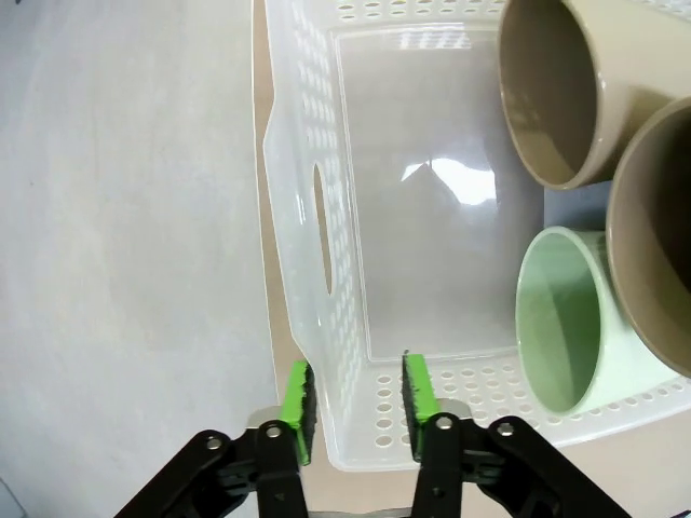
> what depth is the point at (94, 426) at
approximately 89.4 centimeters
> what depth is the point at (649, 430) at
approximately 24.8 centimeters
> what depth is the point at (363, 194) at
approximately 22.7 centimeters
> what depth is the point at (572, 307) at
approximately 18.0 centimeters
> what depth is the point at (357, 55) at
approximately 21.0 centimeters
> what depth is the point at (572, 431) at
approximately 15.4 centimeters
